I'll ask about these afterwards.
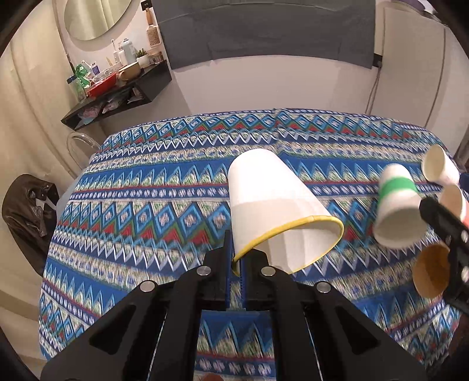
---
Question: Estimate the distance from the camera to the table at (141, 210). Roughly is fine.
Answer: ~24 cm

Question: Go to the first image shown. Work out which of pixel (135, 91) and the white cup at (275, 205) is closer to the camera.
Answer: the white cup at (275, 205)

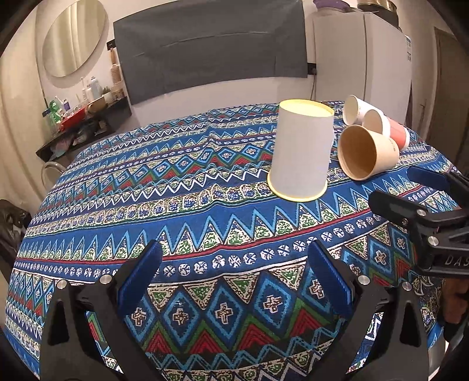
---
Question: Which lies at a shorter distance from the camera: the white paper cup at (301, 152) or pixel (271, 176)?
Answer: the white paper cup at (301, 152)

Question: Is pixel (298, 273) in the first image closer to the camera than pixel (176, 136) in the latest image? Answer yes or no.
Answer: yes

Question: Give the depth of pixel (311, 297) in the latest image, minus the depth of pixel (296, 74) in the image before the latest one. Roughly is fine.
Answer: -67 cm

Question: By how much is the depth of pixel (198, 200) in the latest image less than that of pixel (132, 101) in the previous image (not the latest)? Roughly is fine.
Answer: 50 cm

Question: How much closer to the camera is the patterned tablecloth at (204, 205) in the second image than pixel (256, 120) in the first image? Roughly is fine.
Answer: 13 cm

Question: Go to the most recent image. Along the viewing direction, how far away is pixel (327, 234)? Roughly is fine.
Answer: ~15 cm

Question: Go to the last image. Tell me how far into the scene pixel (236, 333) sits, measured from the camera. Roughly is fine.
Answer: ~10 cm

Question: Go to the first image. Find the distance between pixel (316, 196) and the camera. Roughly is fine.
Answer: ~22 cm

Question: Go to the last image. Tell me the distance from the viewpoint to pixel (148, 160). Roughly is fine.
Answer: ~29 cm

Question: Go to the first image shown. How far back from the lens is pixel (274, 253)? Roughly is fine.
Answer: ~14 cm

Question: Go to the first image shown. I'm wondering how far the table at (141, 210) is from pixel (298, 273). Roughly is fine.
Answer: ~22 cm

